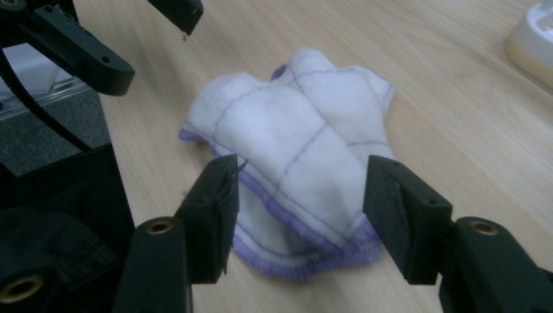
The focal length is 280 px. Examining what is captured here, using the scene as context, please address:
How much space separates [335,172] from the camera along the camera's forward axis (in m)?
0.121

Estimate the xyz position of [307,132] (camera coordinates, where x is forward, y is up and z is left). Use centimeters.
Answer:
(12.8, 1.1, -1.4)

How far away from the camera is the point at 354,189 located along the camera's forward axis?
0.120 metres

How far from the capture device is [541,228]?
14.8cm

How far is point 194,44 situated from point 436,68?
0.191 m

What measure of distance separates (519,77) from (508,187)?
0.103 meters

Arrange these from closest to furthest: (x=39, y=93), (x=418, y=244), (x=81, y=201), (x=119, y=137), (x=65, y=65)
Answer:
(x=418, y=244)
(x=65, y=65)
(x=119, y=137)
(x=81, y=201)
(x=39, y=93)

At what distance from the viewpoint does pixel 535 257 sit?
0.461 ft

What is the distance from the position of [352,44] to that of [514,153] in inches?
5.34

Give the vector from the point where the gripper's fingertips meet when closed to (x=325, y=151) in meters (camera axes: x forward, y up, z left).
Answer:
(0.012, 0.008, -0.013)

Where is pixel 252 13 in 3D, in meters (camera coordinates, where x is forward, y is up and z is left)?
(0.256, 0.129, 0.021)

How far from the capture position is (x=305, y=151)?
0.408 ft

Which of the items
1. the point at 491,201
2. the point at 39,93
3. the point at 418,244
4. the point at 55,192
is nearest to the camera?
the point at 418,244

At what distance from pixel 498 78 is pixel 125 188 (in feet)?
0.878

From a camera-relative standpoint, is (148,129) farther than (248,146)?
Yes

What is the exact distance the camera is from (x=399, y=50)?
22.7 cm

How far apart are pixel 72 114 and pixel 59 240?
39.24 inches

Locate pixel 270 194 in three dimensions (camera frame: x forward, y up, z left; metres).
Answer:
(0.124, -0.017, 0.002)

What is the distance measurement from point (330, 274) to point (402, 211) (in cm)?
7.6

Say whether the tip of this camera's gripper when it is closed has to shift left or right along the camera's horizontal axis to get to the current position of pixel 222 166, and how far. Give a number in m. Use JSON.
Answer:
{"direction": "left", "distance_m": 0.025}

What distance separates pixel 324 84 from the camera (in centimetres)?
14.4

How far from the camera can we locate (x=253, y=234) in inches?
5.38

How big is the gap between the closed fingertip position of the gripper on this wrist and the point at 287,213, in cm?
1.9

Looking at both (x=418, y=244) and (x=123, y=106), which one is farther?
(x=123, y=106)

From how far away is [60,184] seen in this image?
0.342 m

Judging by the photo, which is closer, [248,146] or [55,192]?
[248,146]

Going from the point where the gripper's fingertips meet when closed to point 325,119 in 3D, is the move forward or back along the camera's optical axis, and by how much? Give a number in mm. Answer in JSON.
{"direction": "forward", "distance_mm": 23}
